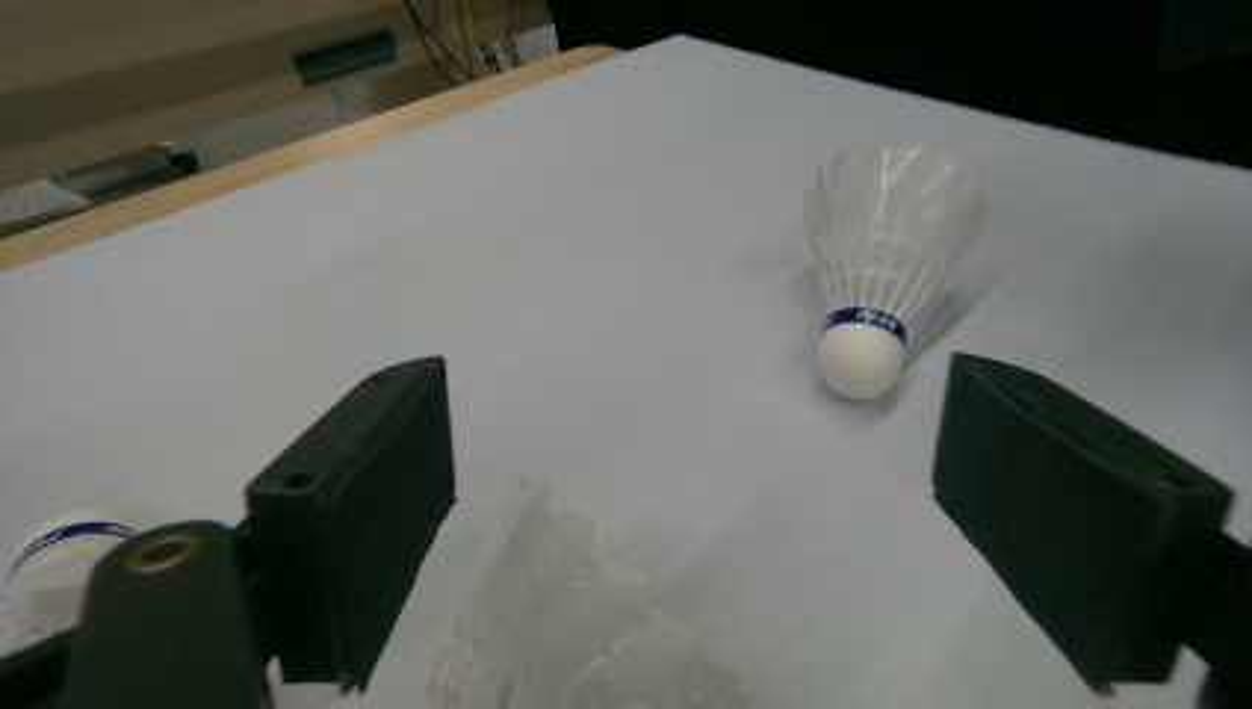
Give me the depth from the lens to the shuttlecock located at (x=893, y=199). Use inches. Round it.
8 in

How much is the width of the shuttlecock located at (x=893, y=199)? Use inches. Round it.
2 in

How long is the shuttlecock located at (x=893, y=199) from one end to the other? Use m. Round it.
0.07 m

